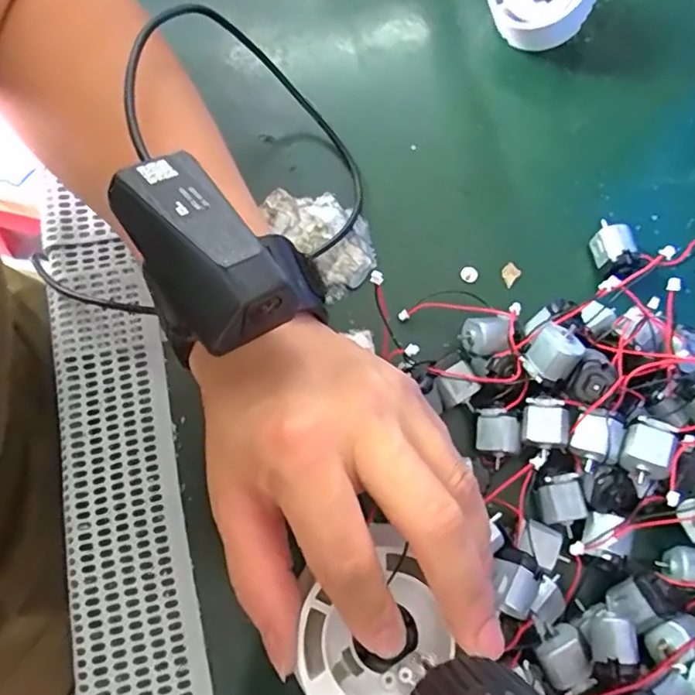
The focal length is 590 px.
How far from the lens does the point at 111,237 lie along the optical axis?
301 millimetres

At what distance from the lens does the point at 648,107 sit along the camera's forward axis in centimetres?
32.8

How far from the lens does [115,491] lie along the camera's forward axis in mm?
265

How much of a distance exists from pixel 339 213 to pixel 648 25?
8.53 inches

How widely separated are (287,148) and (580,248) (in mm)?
164

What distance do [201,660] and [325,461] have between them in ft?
0.458

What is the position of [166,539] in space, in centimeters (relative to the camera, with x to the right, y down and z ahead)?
(-7.9, 8.4, 26.1)

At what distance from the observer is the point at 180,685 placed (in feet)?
0.800

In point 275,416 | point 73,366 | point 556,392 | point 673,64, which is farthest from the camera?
point 673,64

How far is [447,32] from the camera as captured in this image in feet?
1.198

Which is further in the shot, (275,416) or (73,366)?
(73,366)

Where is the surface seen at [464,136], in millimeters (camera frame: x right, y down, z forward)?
(68, -122, 343)

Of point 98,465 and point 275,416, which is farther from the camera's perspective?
point 98,465

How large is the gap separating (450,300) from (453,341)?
0.020m

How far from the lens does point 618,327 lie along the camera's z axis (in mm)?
261

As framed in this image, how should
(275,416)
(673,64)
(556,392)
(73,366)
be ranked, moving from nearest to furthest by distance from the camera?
1. (275,416)
2. (556,392)
3. (73,366)
4. (673,64)

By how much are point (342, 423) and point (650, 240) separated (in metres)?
0.229

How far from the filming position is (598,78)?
337 mm

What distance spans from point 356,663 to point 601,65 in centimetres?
33.4

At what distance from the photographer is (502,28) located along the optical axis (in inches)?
13.35

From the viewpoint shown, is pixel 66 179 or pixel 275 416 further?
pixel 66 179

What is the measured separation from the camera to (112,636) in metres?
0.247

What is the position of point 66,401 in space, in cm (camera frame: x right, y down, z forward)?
(-13.0, 2.5, 27.4)
